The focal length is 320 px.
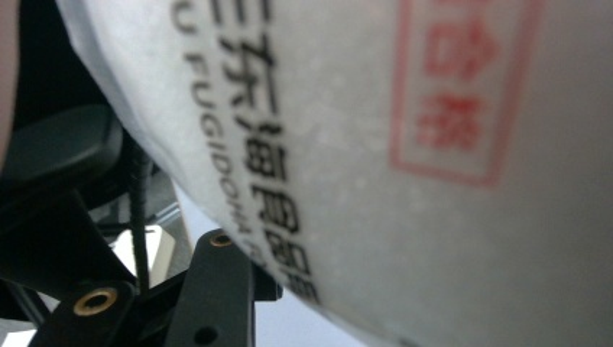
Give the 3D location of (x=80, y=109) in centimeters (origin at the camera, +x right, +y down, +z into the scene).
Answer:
(-18.6, -5.3, 25.7)

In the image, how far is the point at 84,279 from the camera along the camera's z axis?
300 millimetres

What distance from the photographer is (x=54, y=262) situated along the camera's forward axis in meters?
0.27

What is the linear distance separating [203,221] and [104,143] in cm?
9.1

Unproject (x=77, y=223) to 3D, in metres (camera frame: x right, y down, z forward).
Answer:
(-0.188, 0.041, 0.257)

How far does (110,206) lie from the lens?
135.0 centimetres

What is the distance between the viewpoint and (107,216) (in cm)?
134.7

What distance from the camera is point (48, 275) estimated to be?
27.4 cm

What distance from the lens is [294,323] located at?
0.18 m

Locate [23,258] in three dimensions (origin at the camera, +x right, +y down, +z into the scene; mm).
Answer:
(-226, 68, 250)

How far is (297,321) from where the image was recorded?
183 mm

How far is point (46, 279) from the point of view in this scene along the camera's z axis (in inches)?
10.91

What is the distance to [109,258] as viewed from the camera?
303mm

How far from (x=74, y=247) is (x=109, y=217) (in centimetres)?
125.1
